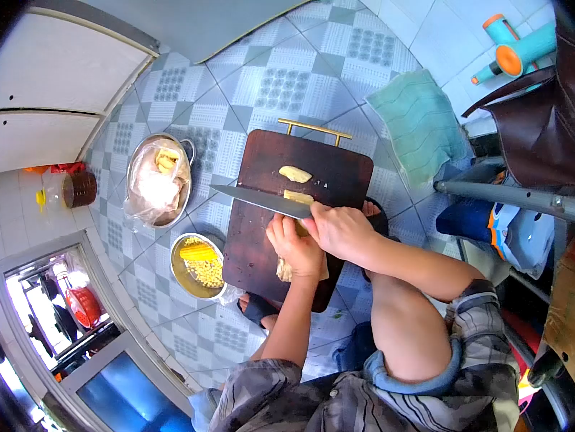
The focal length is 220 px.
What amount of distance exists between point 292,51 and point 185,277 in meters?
0.820

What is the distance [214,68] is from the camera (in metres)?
0.571

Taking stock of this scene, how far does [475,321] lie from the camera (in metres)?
0.175

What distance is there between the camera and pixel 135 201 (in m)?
0.612

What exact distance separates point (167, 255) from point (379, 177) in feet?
2.491

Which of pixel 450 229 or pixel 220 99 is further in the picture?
pixel 220 99

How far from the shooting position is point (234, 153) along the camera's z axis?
0.614 meters

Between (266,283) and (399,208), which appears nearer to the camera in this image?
(266,283)

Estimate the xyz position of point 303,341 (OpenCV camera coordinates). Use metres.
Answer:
(0.028, 0.228, 0.356)

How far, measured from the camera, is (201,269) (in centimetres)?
69.1

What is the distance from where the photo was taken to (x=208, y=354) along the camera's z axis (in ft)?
2.626

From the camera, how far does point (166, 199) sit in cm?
60.9

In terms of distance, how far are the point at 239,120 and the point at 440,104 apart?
0.592 m

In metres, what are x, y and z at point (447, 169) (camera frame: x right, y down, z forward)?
(0.453, -0.137, 0.499)

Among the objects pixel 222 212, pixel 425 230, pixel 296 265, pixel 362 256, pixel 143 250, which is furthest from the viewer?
pixel 143 250

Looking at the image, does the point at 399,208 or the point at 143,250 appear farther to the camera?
the point at 143,250

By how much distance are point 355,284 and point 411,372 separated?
1.461 feet

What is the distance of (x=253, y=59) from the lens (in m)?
0.549

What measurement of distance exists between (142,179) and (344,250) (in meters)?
0.624

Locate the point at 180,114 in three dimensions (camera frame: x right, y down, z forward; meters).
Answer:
(-0.355, -0.339, 0.621)

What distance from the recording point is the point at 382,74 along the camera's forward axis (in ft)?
1.604

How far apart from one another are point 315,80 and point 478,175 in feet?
1.634

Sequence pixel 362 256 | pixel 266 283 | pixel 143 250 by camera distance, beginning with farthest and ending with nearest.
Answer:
pixel 143 250 > pixel 266 283 > pixel 362 256
